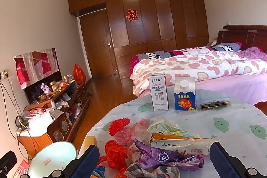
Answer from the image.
Question: I'm wondering whether the white milk carton near (x=160, y=92) is less wide than 0.09 m. Write 1 for yes and 0 for no.
Answer: 1

Question: Quick one: the white milk carton near (x=160, y=92) or the purple foil wrapper near (x=155, y=155), which is farther out from the camera?
Answer: The white milk carton.

